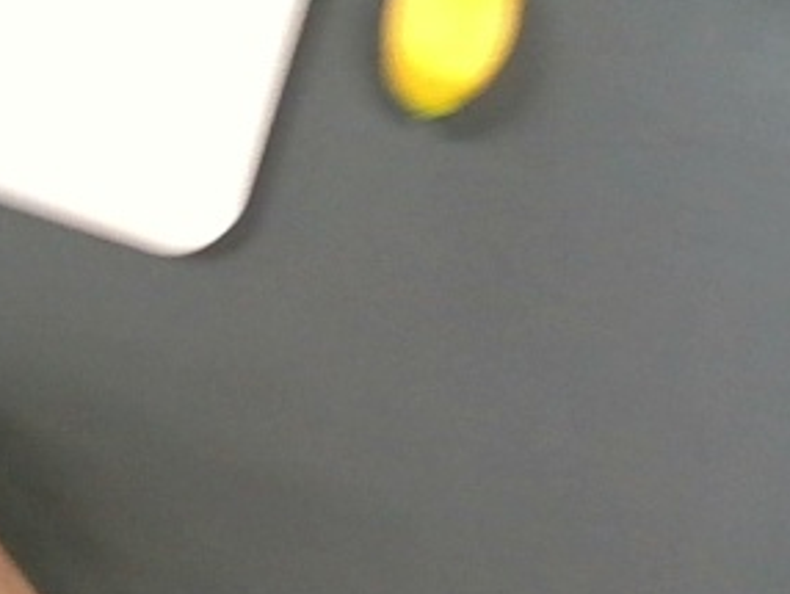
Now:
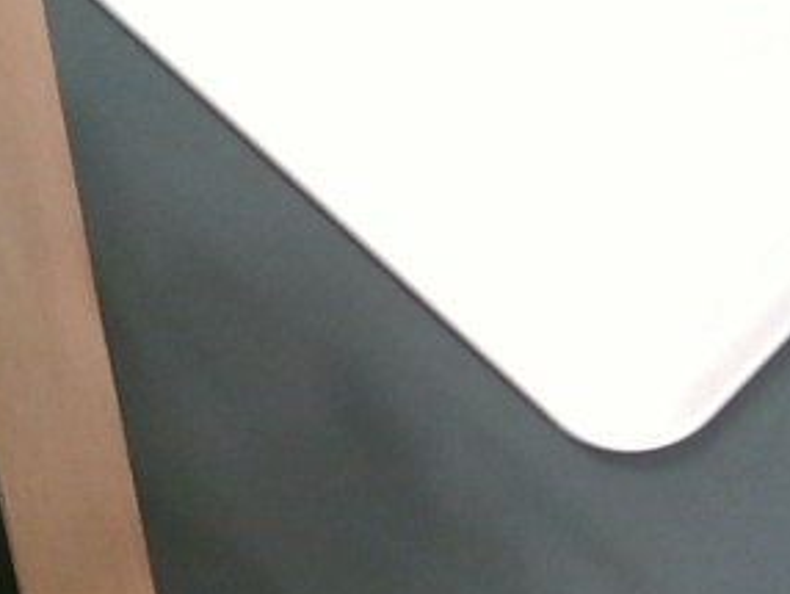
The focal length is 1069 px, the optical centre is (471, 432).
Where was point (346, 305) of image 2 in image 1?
[3, 219]
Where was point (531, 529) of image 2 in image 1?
[182, 315]
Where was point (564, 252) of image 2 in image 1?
[120, 129]
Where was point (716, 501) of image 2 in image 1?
[284, 249]
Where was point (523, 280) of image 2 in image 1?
[103, 157]
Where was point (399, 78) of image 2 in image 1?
out of view
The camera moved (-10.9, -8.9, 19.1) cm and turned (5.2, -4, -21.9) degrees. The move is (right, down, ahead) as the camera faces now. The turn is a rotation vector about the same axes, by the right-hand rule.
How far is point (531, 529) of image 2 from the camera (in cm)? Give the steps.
Match in image 1: (182, 315)
Lens distortion: small
Without the rotation = (182, 315) rotated by (-5.2, 4, 21.9) degrees = (306, 328)
Parallax in x = 306 − 531 = -225 px
Pixels from centre = 306 − 471 = -165 px
Depth = (focal length × move right − pixels from centre × move ahead) / parallax = (1069 × (-10.9) − (-165) × 19.1) / (-225) = (-11652.1 − (-3151.5)) / (-225) = -8500.6 / (-225) = 37.8 cm
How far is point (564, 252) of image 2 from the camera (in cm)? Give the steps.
Match in image 1: (120, 129)
Lens distortion: small
Without the rotation = (120, 129) rotated by (-5.2, 4, 21.9) degrees = (321, 143)
Parallax in x = 321 − 564 = -243 px
Pixels from centre = 321 − 471 = -150 px
Depth = (focal length × move right − pixels from centre × move ahead) / parallax = (1069 × (-10.9) − (-150) × 19.1) / (-243) = (-11652.1 − (-2865)) / (-243) = -8787.1 / (-243) = 36.2 cm
